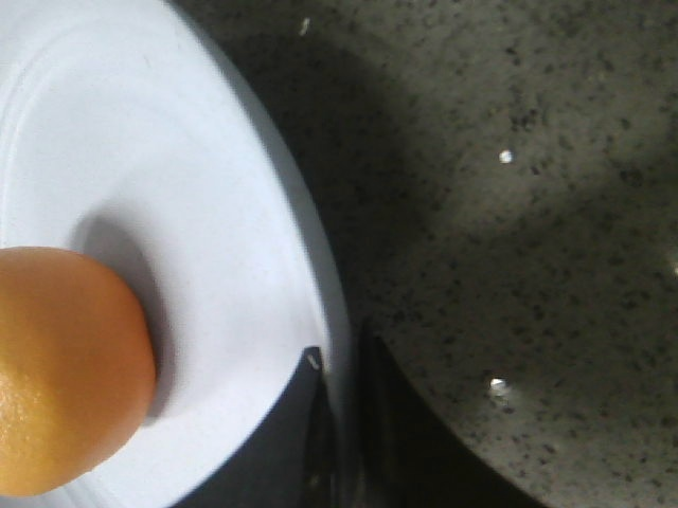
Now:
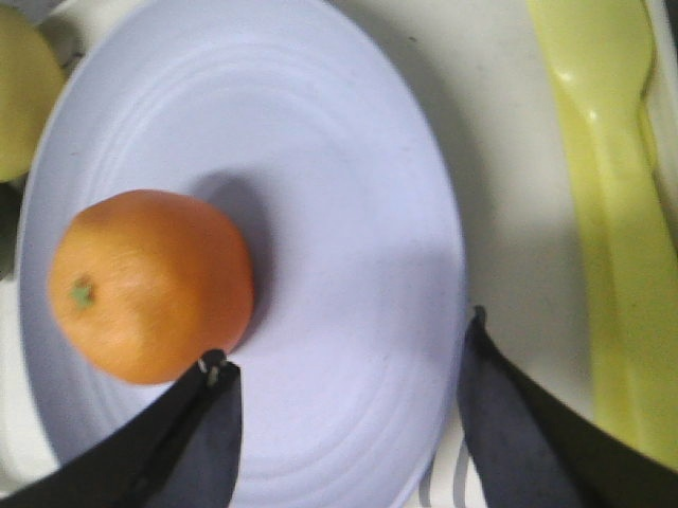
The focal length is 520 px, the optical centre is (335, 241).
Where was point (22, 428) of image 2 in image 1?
out of view
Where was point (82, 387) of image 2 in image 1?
out of view
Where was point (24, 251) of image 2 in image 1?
out of view
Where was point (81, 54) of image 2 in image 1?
out of view
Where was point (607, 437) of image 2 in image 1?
on the gripper
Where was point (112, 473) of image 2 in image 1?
on the gripper
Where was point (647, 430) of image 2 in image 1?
out of view
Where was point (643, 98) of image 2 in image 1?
out of view
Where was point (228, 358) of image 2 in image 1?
on the gripper
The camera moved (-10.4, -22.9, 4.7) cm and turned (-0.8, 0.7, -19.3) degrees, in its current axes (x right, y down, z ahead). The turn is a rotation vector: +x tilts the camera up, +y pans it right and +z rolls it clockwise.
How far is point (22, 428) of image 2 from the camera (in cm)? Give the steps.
Match in image 1: out of view, so can't triangulate
Estimated depth ≈ 29.9 cm
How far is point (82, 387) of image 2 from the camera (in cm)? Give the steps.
Match in image 1: out of view, so can't triangulate
Estimated depth ≈ 25.2 cm
